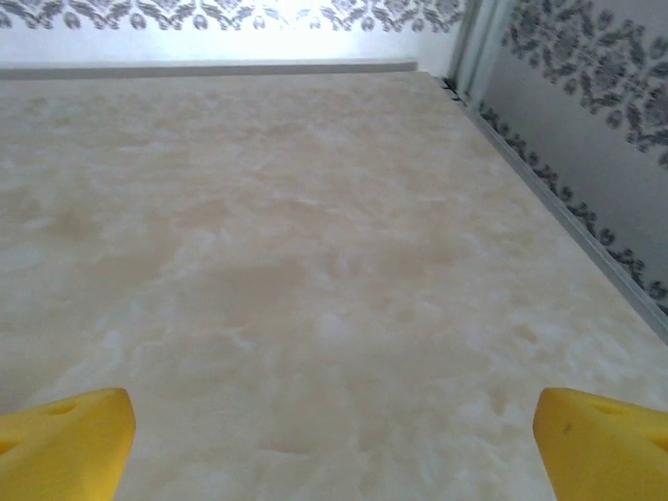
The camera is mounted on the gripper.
what depth is the point at column 197, row 290 at
Use millimeters.
=> Around 235 millimetres.
please estimate depth for the point at column 642, row 360
Use millimeters.
=> Around 225 millimetres.
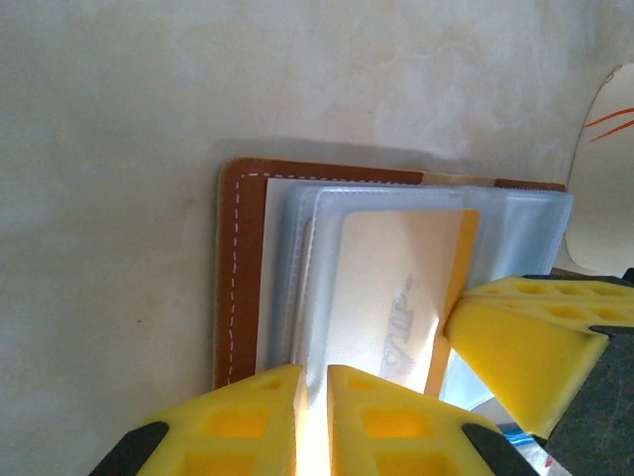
what depth is the point at column 600, row 227 at
Use millimeters.
=> Around 194 millimetres.
please estimate depth for the point at column 179, row 218
Use millimeters.
=> Around 78 millimetres.
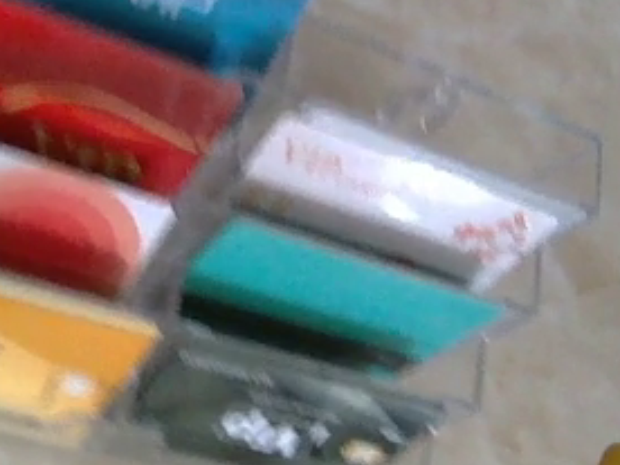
what depth is the point at column 585, row 90 at
Use millimeters.
=> Around 427 millimetres.
please estimate depth for the point at column 340, row 335
Use millimeters.
=> Around 263 millimetres.
